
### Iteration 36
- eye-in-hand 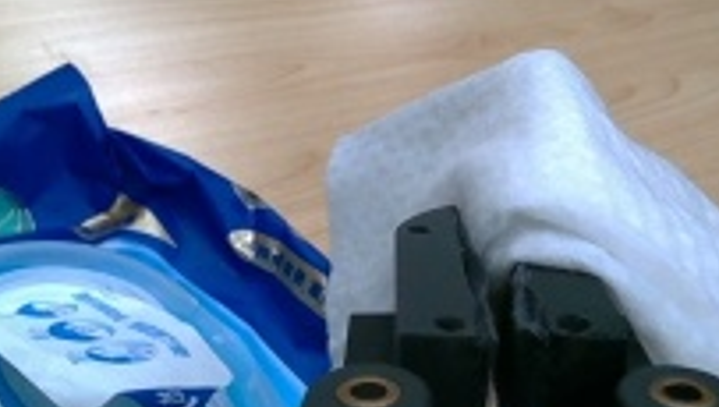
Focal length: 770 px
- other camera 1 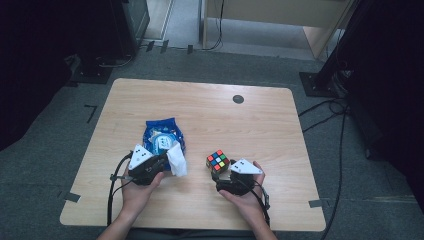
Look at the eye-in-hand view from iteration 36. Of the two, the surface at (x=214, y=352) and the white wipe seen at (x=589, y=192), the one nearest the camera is the white wipe seen at (x=589, y=192).
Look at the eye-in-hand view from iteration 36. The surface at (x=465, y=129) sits 12.7 centimetres from the camera.

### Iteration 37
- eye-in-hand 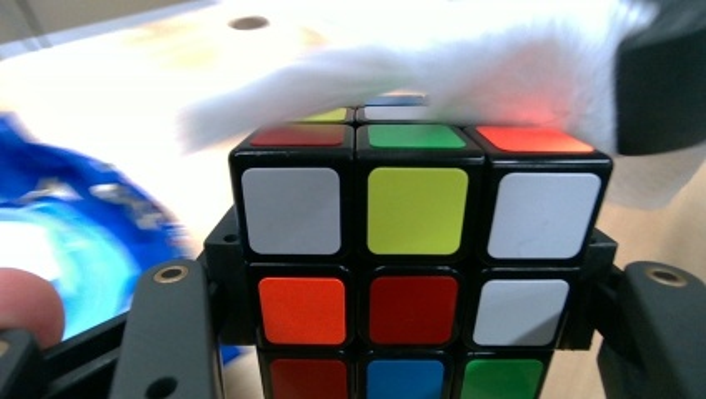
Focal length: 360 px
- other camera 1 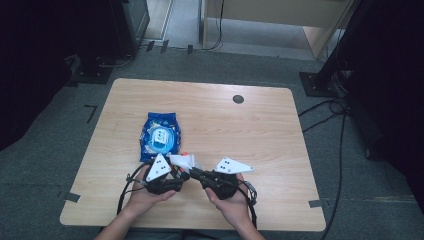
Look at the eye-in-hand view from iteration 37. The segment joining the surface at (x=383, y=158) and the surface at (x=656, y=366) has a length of 5.0 centimetres.
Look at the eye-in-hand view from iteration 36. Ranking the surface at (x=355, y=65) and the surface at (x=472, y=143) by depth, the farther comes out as the surface at (x=355, y=65).
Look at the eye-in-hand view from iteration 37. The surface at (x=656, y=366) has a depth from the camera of 5.1 centimetres.
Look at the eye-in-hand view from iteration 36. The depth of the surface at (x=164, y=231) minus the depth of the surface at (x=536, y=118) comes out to 11.9 centimetres.
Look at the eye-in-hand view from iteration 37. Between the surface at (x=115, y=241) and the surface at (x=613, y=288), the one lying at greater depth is the surface at (x=115, y=241).
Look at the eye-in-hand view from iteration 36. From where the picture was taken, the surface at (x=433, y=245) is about 9.9 centimetres away.
